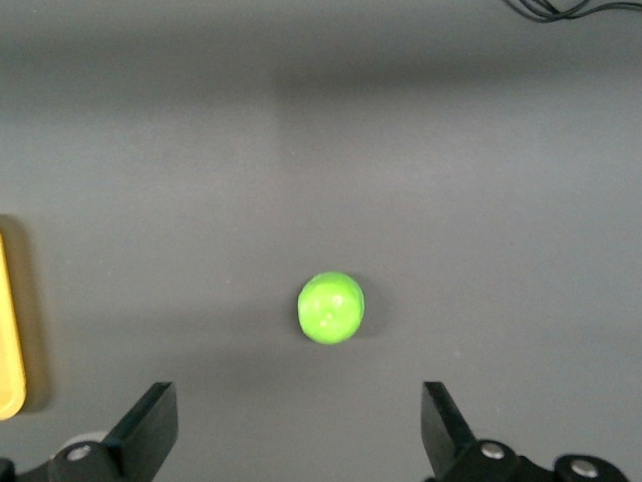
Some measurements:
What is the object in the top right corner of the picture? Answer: It appears to be a bundle of thin, dark cable.
camera to the spot at (66, 137) distance pls
Use centimetres. No need to be exact. Answer: 51 centimeters
I want to know how far the point near (331, 307) is from the camera. Use centimetres. No need to be exact. Answer: 44 centimeters
Find the real distance, not the image one, between the point near (331, 307) and the spot at (541, 36). Use centimetres. No need to be exact. Answer: 38 centimeters
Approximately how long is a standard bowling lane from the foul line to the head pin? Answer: A standard bowling lane measures 60 feet, or about 18.3 metres, from the foul line to the head pin.
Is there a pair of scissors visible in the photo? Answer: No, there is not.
What distance is the spot at (431, 196) from the camera at (centimetres)? No need to be exact. Answer: 49 centimeters
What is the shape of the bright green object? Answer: The bright green object is round, like a ball.
